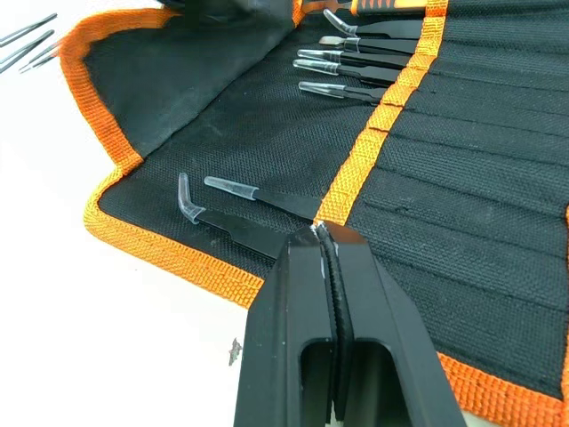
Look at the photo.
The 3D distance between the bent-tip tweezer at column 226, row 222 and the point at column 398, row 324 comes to 2.9 inches.
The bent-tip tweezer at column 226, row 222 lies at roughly 4.7 inches from the camera.
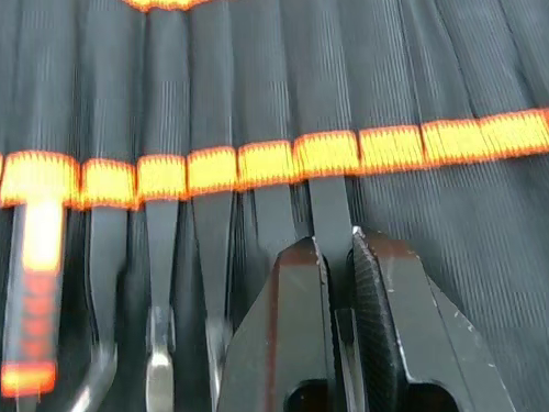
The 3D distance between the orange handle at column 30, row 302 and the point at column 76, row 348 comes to 0.6 inches.
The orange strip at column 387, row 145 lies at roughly 4.1 inches from the camera.
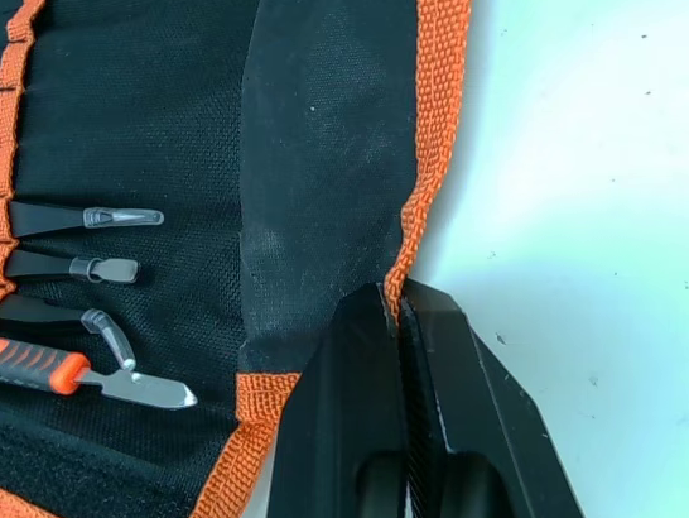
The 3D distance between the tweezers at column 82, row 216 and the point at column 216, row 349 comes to 2.2 inches.
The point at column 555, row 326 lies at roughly 3.8 inches from the camera.
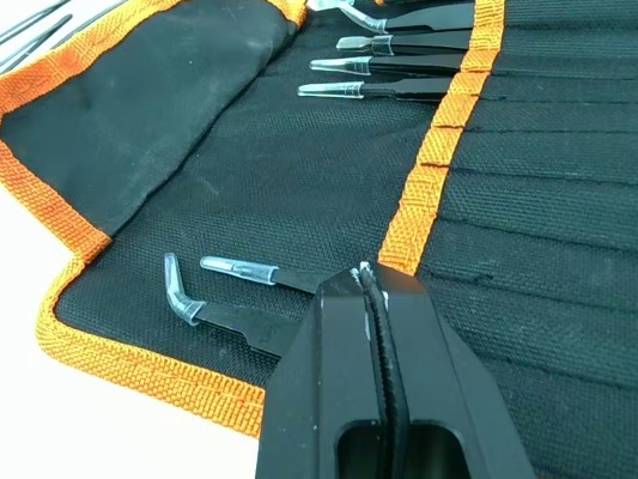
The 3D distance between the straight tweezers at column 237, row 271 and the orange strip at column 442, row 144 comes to 2.6 inches.
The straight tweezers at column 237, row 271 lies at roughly 4.8 inches from the camera.
